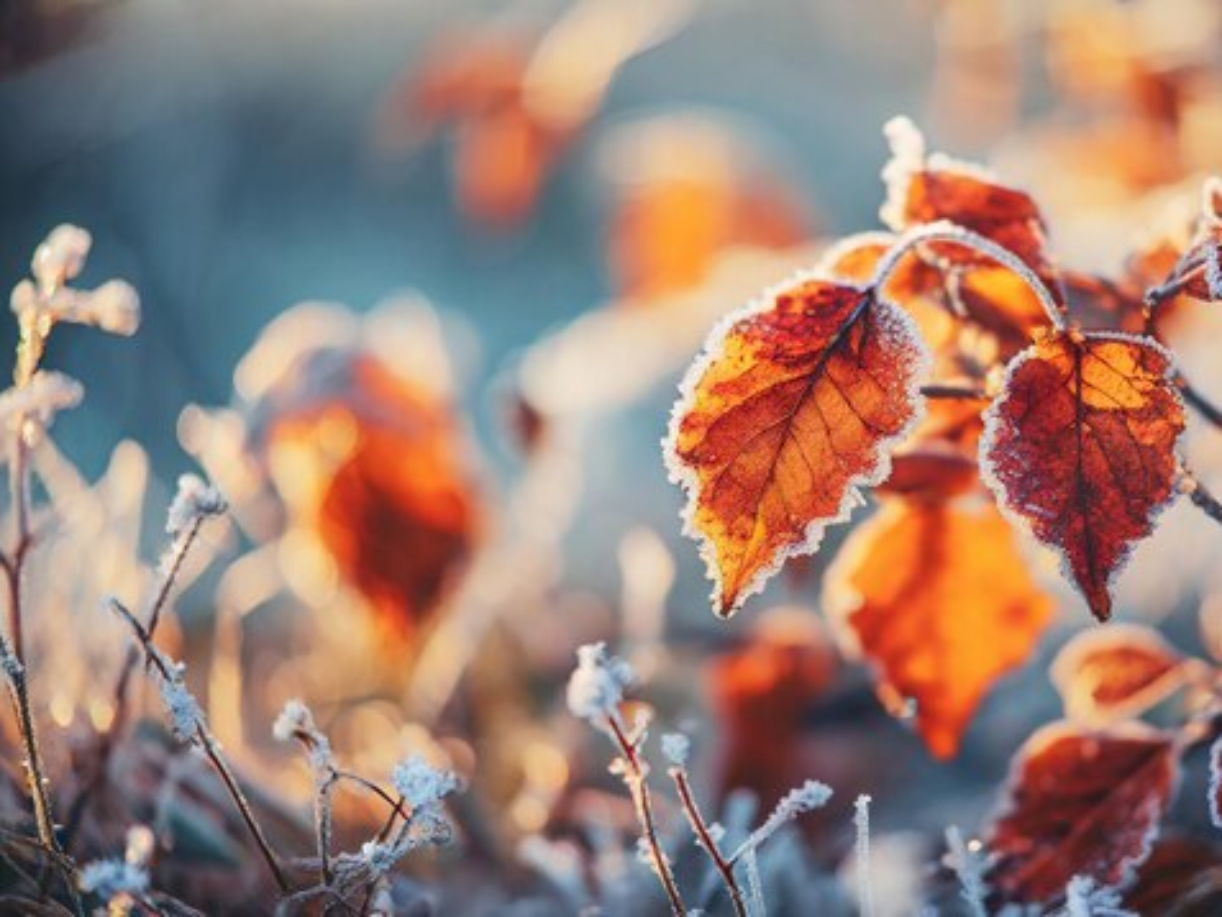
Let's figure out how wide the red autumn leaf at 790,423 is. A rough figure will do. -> 1 inch
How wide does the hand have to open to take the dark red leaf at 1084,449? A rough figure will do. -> 1 inch
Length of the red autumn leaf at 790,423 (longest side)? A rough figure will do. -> 2 inches
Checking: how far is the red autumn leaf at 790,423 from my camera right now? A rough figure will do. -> 9 inches
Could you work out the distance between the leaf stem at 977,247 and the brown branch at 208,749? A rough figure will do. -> 5 inches
